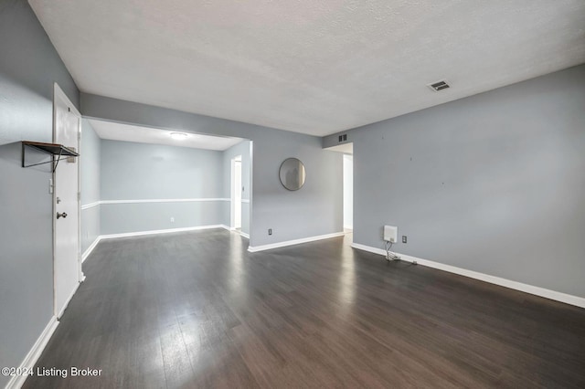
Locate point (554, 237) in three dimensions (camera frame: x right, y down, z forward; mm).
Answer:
(2934, 486, 2447)

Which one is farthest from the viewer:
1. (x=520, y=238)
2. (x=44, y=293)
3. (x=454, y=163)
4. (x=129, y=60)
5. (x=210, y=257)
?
(x=210, y=257)

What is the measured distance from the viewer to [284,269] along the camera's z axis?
3354mm

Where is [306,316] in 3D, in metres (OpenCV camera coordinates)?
(0.14, 1.18, 2.11)

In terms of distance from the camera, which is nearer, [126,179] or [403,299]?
[403,299]

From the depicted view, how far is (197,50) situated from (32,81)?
1.22 metres

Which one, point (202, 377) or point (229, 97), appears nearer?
point (202, 377)

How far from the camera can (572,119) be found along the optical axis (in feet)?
7.73

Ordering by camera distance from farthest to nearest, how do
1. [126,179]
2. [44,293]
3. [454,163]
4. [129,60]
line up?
[126,179], [454,163], [129,60], [44,293]

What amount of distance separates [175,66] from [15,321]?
7.75 ft

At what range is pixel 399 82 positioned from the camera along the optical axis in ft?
8.66

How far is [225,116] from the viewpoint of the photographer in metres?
3.82

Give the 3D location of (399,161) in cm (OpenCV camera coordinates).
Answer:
(190, -59, 387)

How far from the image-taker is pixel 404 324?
1987mm

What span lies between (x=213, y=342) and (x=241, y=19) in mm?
2529

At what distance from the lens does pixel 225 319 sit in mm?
2066

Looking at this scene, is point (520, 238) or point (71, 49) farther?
point (520, 238)

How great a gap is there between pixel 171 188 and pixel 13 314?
539 centimetres

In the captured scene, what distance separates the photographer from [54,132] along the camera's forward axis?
1.94 meters

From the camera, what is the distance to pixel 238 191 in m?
6.69

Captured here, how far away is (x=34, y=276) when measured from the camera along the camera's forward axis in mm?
1572

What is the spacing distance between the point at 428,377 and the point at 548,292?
228cm

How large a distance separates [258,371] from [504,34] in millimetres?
3238
